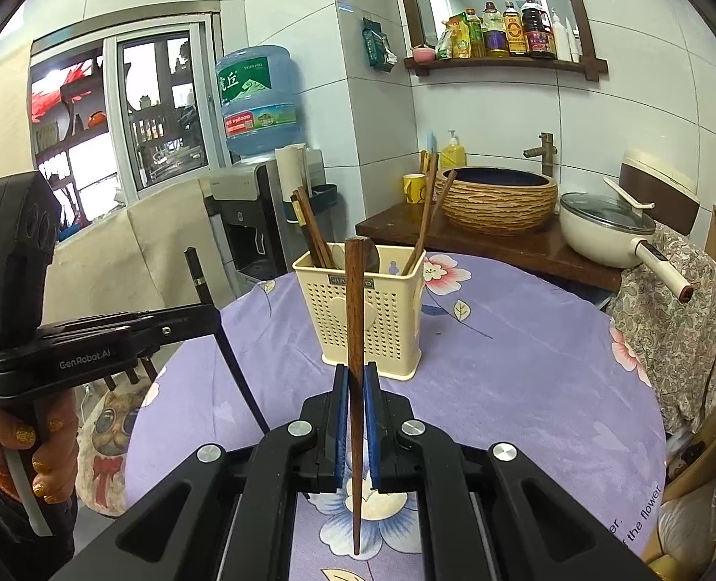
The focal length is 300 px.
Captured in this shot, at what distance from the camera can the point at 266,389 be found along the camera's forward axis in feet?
1.229

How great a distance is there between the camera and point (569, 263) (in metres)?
0.562

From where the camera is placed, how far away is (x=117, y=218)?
0.722m

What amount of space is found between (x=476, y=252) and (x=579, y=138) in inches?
24.89

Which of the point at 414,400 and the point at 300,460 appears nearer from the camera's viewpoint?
the point at 300,460

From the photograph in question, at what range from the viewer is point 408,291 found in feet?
0.962

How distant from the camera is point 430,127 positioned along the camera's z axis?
1049 mm

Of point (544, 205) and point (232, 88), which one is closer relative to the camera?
point (544, 205)

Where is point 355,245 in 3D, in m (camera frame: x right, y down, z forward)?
(-0.001, -0.016, 0.101)

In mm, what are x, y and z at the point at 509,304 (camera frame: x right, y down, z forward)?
(259, 24, 460)

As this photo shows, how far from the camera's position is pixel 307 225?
358 mm

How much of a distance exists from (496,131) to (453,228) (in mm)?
486

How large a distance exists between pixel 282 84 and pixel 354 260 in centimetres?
96.1

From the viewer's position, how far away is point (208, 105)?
88.0cm

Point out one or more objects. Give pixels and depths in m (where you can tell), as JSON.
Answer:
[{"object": "black chopstick", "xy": [223, 337]}, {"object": "cream perforated utensil holder", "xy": [371, 308], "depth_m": 0.321}]

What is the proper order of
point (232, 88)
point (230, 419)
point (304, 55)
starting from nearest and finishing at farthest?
1. point (230, 419)
2. point (232, 88)
3. point (304, 55)

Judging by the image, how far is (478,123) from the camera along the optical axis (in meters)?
0.921

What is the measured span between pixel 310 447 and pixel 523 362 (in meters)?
0.365
